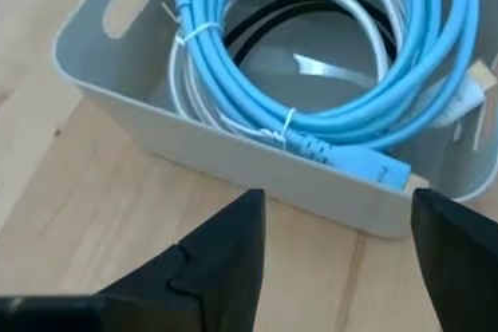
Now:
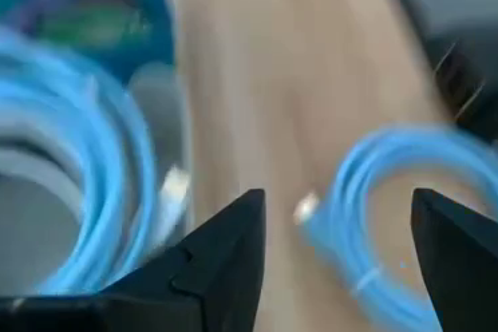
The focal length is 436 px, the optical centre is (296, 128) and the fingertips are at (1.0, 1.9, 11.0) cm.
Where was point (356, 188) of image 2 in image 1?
out of view
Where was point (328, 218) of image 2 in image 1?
out of view
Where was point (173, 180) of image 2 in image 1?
[481, 67]
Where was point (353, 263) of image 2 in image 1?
out of view
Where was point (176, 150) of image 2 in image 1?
[486, 44]
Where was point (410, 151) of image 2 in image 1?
out of view
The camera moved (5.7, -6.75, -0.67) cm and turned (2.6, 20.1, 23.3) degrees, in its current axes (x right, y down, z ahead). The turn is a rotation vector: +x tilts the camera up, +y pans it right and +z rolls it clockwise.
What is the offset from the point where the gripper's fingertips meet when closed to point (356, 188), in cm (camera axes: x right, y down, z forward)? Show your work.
Match in image 1: out of view, so can't triangulate
Estimated depth ≈ 26.7 cm
Right of the camera = (x - centre x) × depth / focal length = (356 - 296) × 26.7 / 436 = 3.7 cm
Down from the camera = (y - centre y) × depth / focal length = (188 - 128) × 26.7 / 436 = 3.7 cm
Offset = (right, down, depth) - fingertips = (3.7, 3.7, 26.7) - (1.0, 1.9, 11.0) = (2.7, 1.8, 15.7) cm
Is that point where the fingertips would close? no
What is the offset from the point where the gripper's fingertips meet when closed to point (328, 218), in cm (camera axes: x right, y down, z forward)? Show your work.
Match in image 1: out of view, so can't triangulate
Estimated depth ≈ 26.4 cm
Right of the camera = (x - centre x) × depth / focal length = (328 - 296) × 26.4 / 436 = 1.9 cm
Down from the camera = (y - centre y) × depth / focal length = (218 - 128) × 26.4 / 436 = 5.4 cm
Offset = (right, down, depth) - fingertips = (1.9, 5.4, 26.4) - (1.0, 1.9, 11.0) = (0.9, 3.5, 15.4) cm
Is that point where the fingertips would close? no
